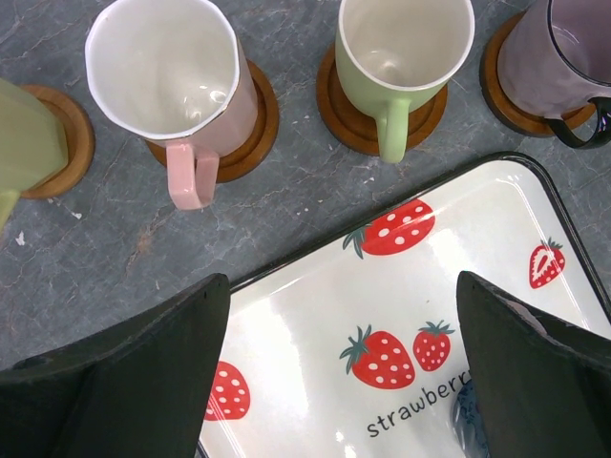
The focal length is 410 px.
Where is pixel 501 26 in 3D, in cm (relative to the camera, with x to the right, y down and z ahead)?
(17.0, -17.6, 34.0)

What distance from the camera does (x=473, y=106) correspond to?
344 mm

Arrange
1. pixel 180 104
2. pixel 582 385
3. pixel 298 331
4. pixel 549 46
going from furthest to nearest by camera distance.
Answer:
pixel 298 331 → pixel 180 104 → pixel 549 46 → pixel 582 385

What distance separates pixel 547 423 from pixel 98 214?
352 millimetres

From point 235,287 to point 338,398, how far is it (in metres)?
0.126

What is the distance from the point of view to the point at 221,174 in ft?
1.114

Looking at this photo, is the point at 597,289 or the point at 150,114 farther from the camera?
the point at 597,289

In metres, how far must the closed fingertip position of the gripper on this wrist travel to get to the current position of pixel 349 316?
0.202

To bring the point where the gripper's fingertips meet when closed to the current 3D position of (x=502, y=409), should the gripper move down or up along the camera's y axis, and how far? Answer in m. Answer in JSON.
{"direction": "down", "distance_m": 0.027}

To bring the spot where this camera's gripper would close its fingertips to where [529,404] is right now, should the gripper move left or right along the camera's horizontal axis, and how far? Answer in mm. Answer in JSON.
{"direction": "right", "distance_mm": 36}

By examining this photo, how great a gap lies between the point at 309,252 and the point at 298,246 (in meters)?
0.012

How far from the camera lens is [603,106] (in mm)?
255

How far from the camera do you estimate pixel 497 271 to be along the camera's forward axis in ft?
1.110

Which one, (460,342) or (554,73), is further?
(460,342)

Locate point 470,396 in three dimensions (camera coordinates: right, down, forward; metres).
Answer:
(0.133, 0.136, 0.320)

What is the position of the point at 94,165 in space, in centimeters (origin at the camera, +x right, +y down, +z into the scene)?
(-17.0, -5.1, 35.2)

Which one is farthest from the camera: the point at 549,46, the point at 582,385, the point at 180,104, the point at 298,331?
the point at 298,331

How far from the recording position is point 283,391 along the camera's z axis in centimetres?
34.2

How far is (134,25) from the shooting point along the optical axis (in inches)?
9.63

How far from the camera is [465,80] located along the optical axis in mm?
345

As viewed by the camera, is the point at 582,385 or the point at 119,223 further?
the point at 119,223

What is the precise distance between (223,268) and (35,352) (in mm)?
163

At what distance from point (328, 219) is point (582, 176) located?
0.229 m

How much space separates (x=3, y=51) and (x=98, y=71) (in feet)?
0.614

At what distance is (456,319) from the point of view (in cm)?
34.0

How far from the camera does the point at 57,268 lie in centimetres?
35.2

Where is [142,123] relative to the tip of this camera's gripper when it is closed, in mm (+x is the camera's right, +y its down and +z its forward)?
(-108, -81, 103)
